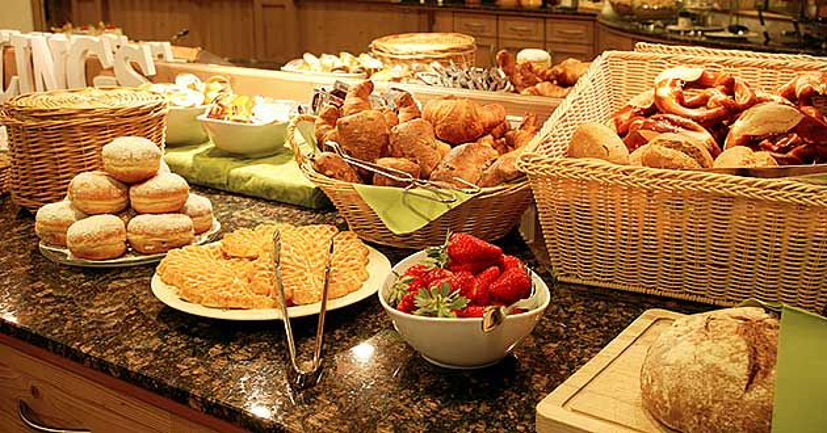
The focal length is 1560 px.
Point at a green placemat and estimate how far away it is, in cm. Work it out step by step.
Pixel: (246, 175)
Edges: (164, 155), (328, 200)
Size in the image = sqrt((328 - 164)^2 + (200 - 155)^2) = 170 px
Physical size ≈ 27.7 cm
Distance = focal length * physical size / size in the image = 1560 * 27.7 / 170 = 254.2 cm
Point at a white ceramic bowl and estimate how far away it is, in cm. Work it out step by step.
Pixel: (461, 329)
Edges: (391, 319), (529, 333)
Size in the image = sqrt((529 - 391)^2 + (333 - 319)^2) = 139 px
Physical size ≈ 15.6 cm
Distance = focal length * physical size / size in the image = 1560 * 15.6 / 139 = 175.1 cm
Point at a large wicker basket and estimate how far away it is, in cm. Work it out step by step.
Pixel: (458, 218)
Edges: (301, 168), (513, 226)
Size in the image = sqrt((513 - 301)^2 + (226 - 168)^2) = 220 px
Physical size ≈ 30.9 cm
Distance = focal length * physical size / size in the image = 1560 * 30.9 / 220 = 219.1 cm
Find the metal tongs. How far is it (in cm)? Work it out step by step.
Pixel: (314, 364)
Edges: (280, 231), (306, 387)
Size in the image = sqrt((306 - 280)^2 + (387 - 231)^2) = 158 px
Physical size ≈ 18.2 cm
Distance = focal length * physical size / size in the image = 1560 * 18.2 / 158 = 179.7 cm
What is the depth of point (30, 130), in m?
2.313
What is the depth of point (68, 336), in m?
1.932
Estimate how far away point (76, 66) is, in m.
2.982
